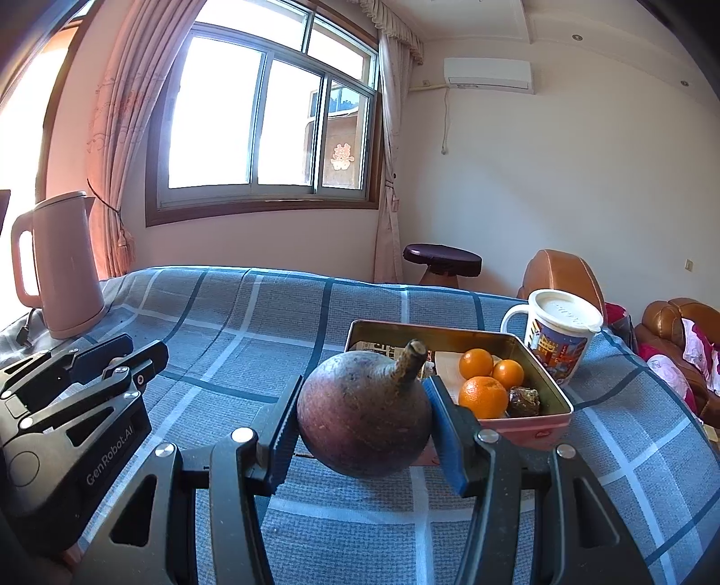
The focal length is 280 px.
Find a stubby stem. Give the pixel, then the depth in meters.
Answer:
[409,362], 0.082 meters

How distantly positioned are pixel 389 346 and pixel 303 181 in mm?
1691

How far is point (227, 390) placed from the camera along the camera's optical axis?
0.240 meters

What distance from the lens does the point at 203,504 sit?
0.405ft

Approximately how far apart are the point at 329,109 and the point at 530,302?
6.524ft

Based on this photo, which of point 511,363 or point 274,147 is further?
point 274,147

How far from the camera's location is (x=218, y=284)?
37.8 cm

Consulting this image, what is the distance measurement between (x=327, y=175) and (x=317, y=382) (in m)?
2.005

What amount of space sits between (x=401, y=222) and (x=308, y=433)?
2.618 meters

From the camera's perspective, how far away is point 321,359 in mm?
311

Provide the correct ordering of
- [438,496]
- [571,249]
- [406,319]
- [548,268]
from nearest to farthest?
[438,496], [406,319], [548,268], [571,249]

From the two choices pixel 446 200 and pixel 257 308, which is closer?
pixel 257 308

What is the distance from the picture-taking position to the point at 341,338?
1.131ft

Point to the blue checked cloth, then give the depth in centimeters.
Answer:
[252, 323], 34.9 centimeters

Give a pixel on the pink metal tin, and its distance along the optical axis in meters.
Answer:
[546, 384], 0.221 meters

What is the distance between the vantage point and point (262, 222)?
4.587 feet

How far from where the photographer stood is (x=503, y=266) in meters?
2.158

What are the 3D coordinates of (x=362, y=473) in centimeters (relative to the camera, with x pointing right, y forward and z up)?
(0.0, 8.1, -5.5)

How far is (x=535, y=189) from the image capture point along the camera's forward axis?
1795mm

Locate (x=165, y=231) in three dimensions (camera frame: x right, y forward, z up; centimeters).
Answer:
(-86.9, 95.4, 34.3)
